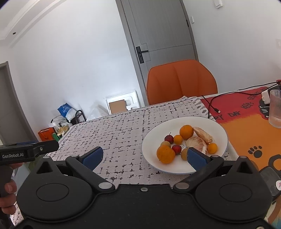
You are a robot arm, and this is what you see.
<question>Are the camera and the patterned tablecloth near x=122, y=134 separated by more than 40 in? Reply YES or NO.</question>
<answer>NO</answer>
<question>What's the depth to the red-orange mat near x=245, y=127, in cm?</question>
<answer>about 30.9 cm</answer>
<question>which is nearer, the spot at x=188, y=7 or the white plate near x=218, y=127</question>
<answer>the white plate near x=218, y=127</answer>
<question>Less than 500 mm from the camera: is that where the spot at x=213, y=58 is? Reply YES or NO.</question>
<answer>NO</answer>
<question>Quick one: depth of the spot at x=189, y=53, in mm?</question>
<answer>about 1558 mm</answer>
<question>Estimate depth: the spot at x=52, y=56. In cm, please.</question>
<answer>about 156.6 cm</answer>
